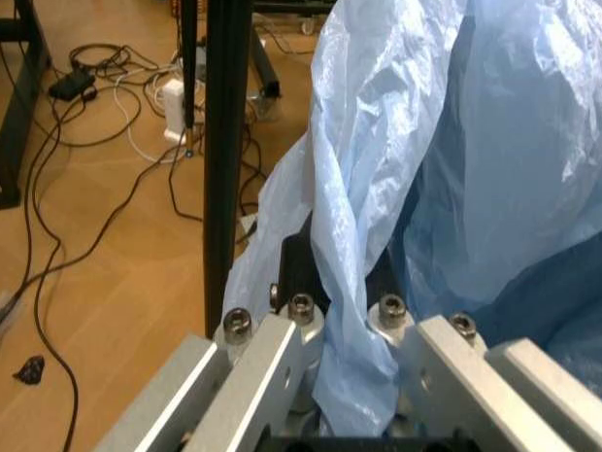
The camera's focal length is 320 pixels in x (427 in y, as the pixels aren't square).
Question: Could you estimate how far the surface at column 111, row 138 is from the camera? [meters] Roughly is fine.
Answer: The camera is 1.18 m from the surface at column 111, row 138.

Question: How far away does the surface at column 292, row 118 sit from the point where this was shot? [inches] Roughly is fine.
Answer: It's 57 in away.

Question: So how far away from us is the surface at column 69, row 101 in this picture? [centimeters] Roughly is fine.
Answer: Roughly 126 cm from the viewpoint.

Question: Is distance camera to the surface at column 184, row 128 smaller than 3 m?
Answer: Yes.

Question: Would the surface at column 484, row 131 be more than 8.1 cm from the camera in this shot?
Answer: Yes.

